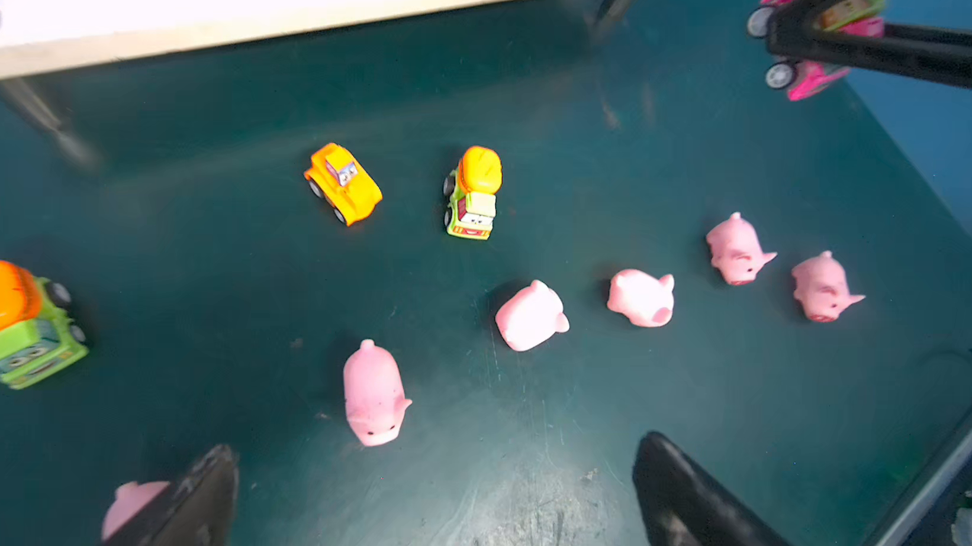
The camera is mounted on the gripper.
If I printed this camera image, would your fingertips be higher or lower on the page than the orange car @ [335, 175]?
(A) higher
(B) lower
(B)
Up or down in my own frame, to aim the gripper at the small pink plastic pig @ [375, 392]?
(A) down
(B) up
(A)
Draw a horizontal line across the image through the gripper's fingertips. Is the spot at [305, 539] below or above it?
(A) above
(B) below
(B)
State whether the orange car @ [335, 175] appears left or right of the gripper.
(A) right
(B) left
(B)
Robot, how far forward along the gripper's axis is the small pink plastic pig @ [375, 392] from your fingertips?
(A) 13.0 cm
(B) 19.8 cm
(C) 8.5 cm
(C)
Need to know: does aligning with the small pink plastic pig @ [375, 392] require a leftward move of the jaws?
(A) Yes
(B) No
(A)
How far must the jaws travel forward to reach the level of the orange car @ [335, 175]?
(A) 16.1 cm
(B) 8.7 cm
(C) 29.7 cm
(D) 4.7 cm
(A)
